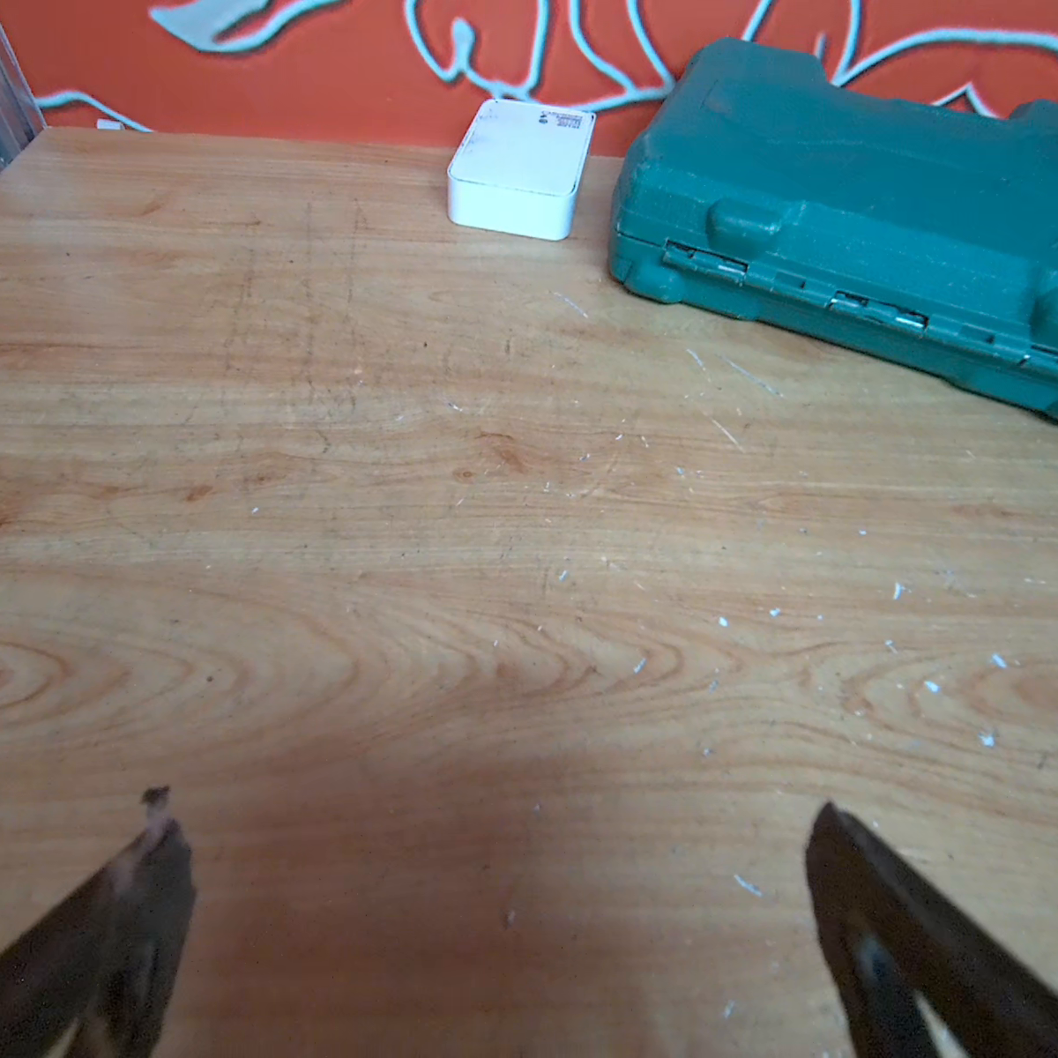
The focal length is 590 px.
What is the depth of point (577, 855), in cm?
15.2
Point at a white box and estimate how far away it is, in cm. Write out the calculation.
Position in the image: (517, 175)
Edges: (454, 154), (580, 178)
Size in pixels = √((580 − 454)² + (178 − 154)²) = 128 px
True size ≈ 7.1 cm
Depth = focal length × true size / size in pixels = 590 × 7.1 / 128 = 32.7 cm
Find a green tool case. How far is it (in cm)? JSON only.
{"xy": [907, 248], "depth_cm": 23.3}
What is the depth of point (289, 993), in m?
0.134
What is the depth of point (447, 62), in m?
0.373
